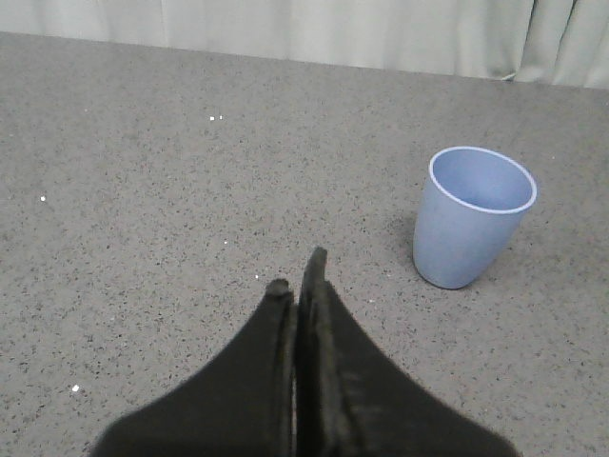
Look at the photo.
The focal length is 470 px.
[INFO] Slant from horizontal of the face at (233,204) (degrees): 0
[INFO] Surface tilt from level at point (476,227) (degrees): 86
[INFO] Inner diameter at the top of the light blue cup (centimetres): 7.3
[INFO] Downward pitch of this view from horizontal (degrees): 45
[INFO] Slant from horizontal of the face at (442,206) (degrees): 86
